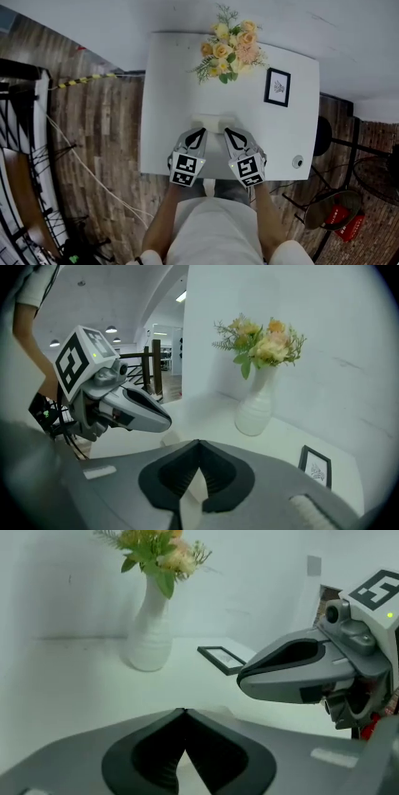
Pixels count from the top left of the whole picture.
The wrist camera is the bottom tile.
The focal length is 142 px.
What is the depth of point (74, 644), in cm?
32.5
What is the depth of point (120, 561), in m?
0.35
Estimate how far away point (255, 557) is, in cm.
64.1
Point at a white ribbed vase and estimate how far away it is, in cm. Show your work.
Position in the image: (149, 641)
Endpoints: (132, 620), (171, 635)
Span in pixels = √((171 − 132)² + (635 − 620)²) = 42 px
True span ≈ 8.5 cm
Depth = focal length × true span ÷ span in pixels = 142 × 8.5 ÷ 42 = 28.7 cm
